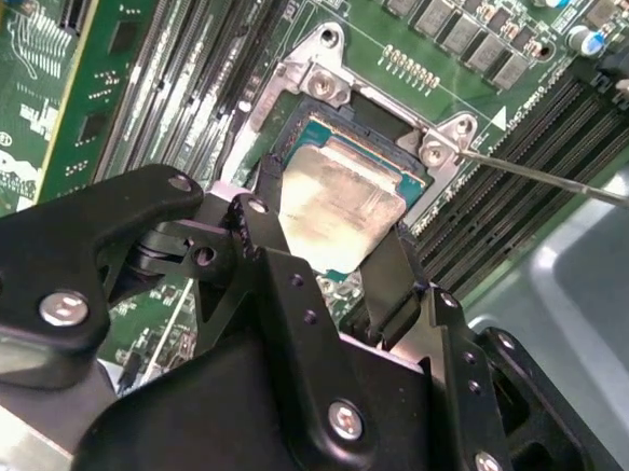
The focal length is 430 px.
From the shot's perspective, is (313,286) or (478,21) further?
(478,21)

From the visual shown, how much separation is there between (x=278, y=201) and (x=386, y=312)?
0.05 m

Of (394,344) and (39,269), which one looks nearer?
(39,269)

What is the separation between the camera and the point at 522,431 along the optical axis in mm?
96

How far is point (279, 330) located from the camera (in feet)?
0.24

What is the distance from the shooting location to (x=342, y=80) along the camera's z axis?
138 mm

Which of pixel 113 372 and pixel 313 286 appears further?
pixel 113 372

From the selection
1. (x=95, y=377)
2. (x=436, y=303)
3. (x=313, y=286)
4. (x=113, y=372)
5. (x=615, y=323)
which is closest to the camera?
(x=95, y=377)

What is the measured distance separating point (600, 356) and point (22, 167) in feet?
0.70

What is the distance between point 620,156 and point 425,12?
0.09m

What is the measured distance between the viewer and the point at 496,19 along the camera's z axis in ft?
0.43

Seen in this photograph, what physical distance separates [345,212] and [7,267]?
103mm

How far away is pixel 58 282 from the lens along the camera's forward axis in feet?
0.20

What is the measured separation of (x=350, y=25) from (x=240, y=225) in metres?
0.07

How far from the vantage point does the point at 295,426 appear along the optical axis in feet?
0.20

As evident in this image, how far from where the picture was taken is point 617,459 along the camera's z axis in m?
0.12

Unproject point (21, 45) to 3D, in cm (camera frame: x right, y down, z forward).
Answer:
(-9.3, -6.0, 13.2)

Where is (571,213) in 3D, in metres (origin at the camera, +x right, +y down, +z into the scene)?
(0.103, -0.009, 0.173)

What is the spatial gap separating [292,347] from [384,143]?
0.10 meters

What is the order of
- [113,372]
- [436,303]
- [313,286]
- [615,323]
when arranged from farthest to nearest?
[113,372] → [615,323] → [436,303] → [313,286]

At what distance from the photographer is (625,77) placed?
0.419ft

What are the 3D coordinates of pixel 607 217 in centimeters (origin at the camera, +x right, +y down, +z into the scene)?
(11.2, -0.7, 16.5)

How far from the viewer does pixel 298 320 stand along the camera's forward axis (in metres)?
0.08
